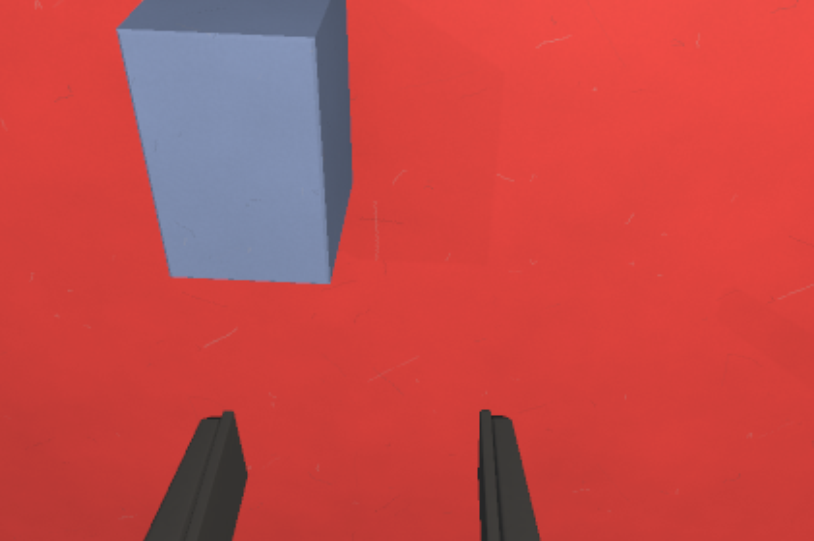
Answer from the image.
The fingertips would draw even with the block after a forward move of 3 inches.
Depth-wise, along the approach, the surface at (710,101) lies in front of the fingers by 4 inches.
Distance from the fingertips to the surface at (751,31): 5 inches.
